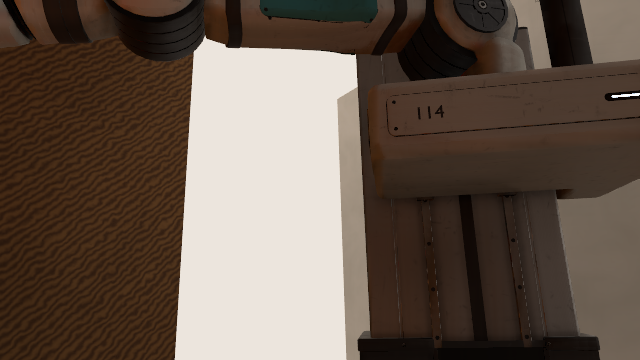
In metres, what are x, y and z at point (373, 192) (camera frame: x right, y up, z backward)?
(0.077, -0.018, -0.614)

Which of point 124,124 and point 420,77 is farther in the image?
point 124,124

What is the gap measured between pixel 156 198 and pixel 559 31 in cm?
242.2

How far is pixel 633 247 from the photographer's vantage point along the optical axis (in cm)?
206.0

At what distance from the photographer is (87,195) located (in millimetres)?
2388

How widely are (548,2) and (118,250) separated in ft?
7.904

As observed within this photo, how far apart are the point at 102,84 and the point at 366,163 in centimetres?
244.6

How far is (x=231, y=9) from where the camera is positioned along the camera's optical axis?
443 mm

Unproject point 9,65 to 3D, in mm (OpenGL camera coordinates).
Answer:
(-1679, 619, -2307)

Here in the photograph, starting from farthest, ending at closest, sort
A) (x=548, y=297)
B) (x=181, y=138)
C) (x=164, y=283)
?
1. (x=181, y=138)
2. (x=164, y=283)
3. (x=548, y=297)

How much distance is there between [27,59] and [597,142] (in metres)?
2.796

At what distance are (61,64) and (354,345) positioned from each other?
292.2 cm

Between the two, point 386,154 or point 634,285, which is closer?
point 386,154

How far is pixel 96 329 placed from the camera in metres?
2.270

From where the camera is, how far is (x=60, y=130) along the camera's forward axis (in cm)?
238.1

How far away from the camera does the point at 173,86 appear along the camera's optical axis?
2.837 meters

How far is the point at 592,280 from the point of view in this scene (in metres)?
2.184

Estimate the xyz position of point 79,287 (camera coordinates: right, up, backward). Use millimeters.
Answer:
(-1278, -571, -2267)

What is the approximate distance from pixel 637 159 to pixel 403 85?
25.4 cm

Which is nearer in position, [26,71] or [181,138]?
[26,71]

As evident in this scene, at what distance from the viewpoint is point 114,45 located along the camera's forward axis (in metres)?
2.666

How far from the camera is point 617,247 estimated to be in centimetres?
211.5

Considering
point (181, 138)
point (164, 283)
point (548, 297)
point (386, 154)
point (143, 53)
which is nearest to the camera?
point (386, 154)
